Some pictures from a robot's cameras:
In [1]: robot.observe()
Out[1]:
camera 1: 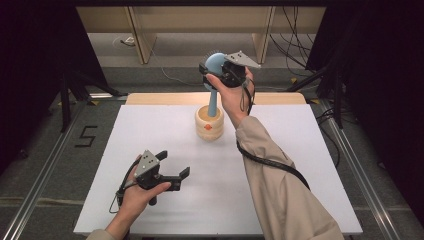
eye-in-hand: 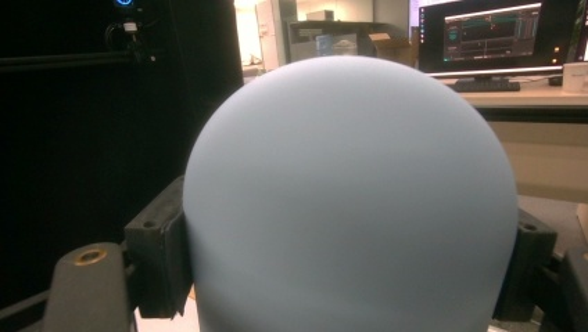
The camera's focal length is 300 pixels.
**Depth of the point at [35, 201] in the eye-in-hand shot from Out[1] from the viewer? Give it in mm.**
963 millimetres

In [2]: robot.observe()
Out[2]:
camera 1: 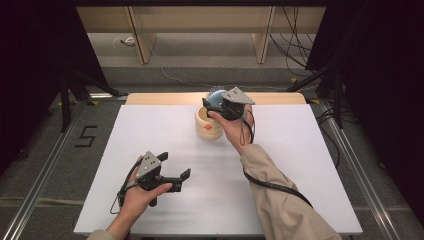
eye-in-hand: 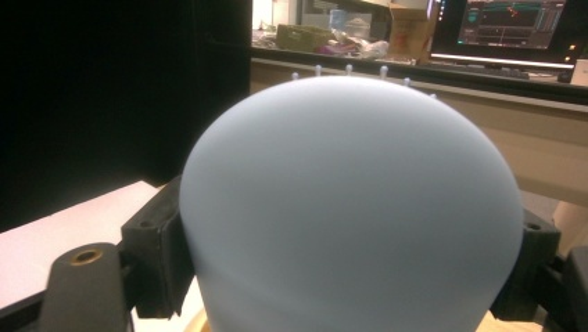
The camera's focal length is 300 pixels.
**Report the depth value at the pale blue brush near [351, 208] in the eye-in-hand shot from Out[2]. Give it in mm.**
60 millimetres

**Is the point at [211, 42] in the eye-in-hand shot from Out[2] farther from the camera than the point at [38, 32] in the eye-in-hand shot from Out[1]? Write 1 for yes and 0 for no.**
1

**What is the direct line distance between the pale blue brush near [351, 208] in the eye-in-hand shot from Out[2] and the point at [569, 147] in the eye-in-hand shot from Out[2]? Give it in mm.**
1454 millimetres

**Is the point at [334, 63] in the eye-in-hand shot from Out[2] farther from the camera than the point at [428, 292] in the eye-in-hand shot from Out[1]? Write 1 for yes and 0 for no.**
1

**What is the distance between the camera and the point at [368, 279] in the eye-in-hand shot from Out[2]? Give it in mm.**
61 millimetres

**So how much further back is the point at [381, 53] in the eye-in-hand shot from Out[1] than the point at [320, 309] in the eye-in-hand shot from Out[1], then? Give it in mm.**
1446 millimetres

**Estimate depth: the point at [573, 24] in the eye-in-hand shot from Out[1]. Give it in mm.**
1261 millimetres

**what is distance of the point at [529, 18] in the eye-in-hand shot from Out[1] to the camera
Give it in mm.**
1312 millimetres

